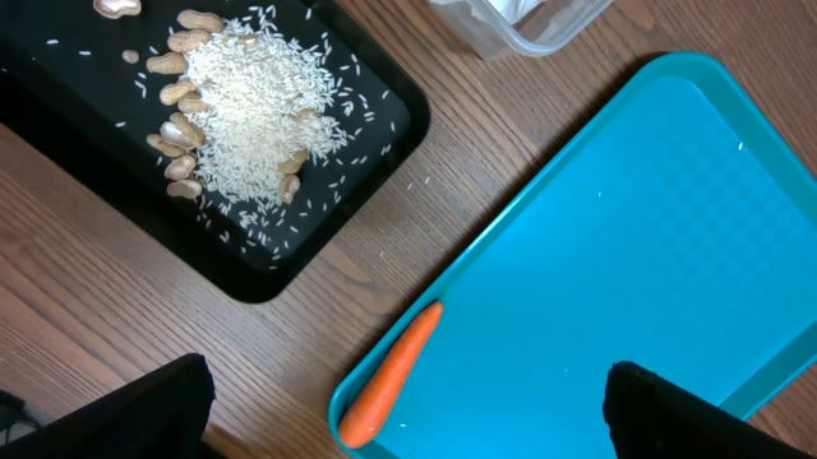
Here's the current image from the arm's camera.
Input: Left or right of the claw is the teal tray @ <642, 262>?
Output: right
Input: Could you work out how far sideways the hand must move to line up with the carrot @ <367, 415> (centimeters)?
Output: 3.3 cm left
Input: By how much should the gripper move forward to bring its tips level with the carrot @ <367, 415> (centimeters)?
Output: 15.5 cm
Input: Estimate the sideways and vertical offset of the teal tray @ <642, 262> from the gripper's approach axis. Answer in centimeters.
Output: 19.3 cm right, 10.1 cm down
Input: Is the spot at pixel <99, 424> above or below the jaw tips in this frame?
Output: below
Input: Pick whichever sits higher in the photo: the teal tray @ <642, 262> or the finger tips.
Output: the teal tray @ <642, 262>
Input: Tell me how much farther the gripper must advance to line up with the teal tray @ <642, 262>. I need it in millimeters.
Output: 224 mm
